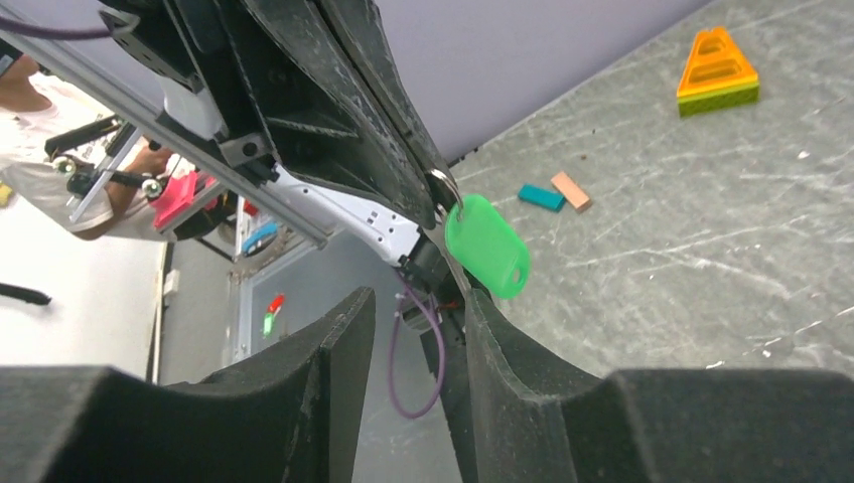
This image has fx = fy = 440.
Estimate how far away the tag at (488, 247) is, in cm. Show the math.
Real size: about 1.9 cm
Opposite edges: (466, 268), (510, 227)
Apparent size = sqrt((510 - 466)^2 + (268 - 227)^2) = 60 px
Distance = focal length * real size / apparent size = 440 * 1.9 / 60 = 13.9 cm
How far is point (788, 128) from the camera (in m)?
0.559
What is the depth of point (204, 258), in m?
2.754
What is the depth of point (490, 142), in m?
0.825
